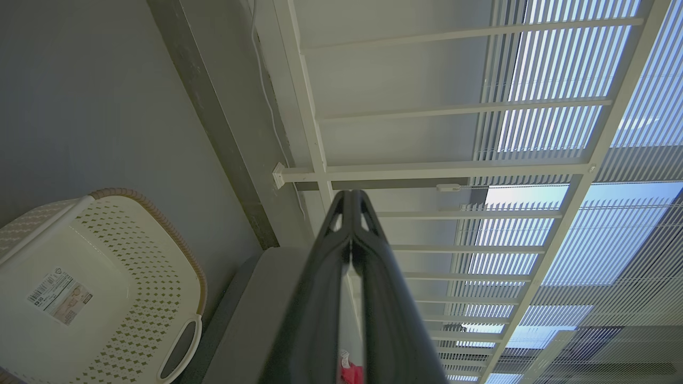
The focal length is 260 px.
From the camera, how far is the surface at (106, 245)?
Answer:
The surface at (106, 245) sits about 40.7 cm away.
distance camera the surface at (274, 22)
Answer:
Close to 82.5 cm.
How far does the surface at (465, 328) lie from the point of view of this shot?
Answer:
Roughly 151.2 cm.
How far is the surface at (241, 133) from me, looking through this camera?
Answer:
Close to 70.1 cm.
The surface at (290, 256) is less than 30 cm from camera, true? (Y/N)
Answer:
N
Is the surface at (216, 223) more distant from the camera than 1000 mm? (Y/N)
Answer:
N
